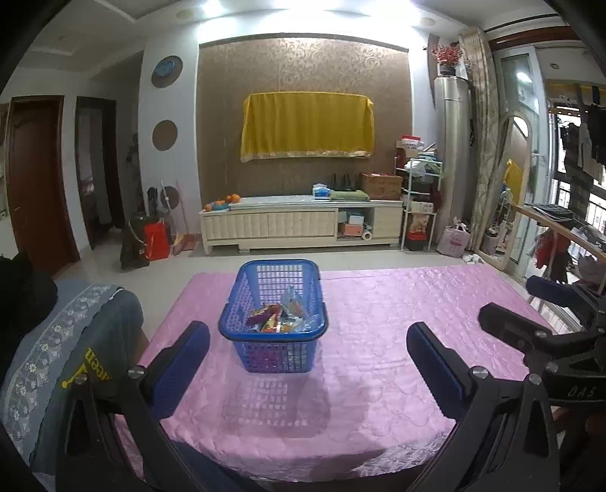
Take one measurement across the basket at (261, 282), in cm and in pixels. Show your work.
Real size ≈ 17.2 cm
Edges: (220, 317), (327, 315)
Size in pixels = √((327 - 220)² + (317 - 315)²) = 107 px
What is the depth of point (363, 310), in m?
0.565
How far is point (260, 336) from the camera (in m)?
0.319
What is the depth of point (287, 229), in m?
1.832
